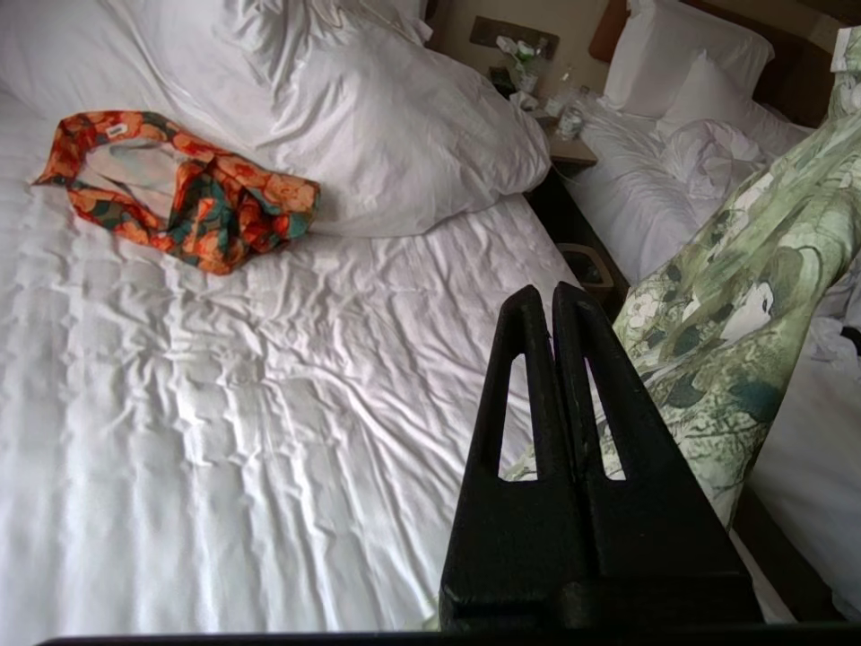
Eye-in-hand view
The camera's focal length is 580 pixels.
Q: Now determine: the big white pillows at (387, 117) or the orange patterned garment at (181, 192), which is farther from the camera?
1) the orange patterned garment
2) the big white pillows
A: 2
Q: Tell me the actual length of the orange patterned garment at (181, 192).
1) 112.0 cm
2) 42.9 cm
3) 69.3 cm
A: 2
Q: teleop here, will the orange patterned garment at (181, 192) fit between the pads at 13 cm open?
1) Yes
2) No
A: 2
